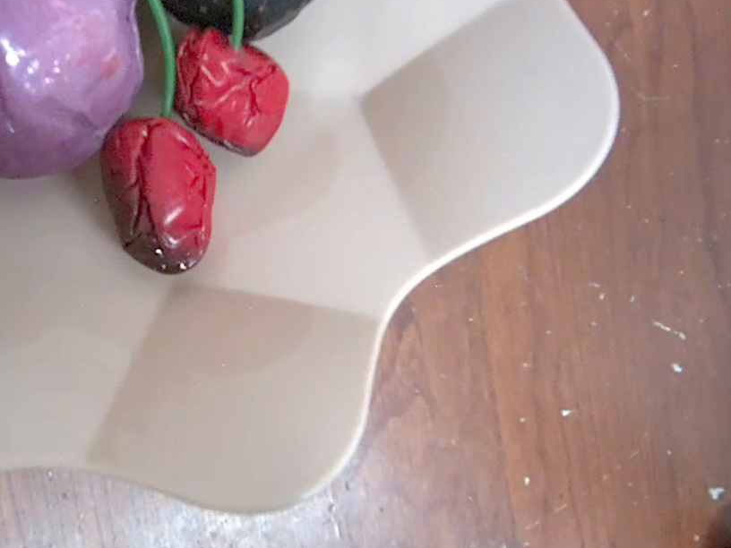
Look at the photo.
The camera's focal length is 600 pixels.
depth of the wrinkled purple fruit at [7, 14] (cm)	9.5
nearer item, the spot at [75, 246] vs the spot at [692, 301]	spot at [75, 246]
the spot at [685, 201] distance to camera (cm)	27.4
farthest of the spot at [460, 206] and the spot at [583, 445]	spot at [583, 445]
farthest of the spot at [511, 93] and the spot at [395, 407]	spot at [395, 407]
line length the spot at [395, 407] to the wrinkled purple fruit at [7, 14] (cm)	15.7
